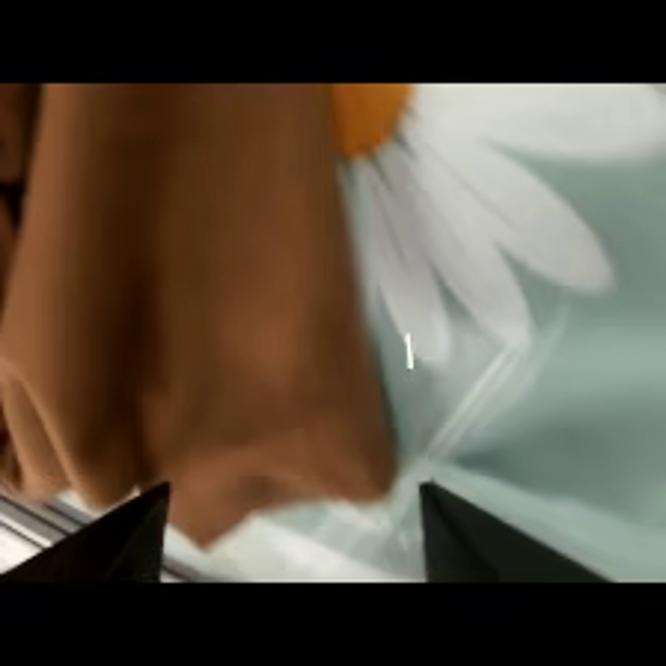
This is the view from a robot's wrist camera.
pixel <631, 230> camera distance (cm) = 12
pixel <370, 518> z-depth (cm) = 22
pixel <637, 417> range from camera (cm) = 14
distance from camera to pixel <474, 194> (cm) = 14
